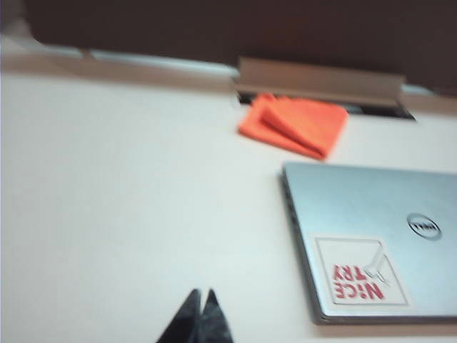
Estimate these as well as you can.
fingertips → the laptop (mm):
344
forward fingertip travel left to the white-and-red sticker (mm):
180
the white-and-red sticker left-right offset from the gripper axis (mm; use signs: + is right):
138
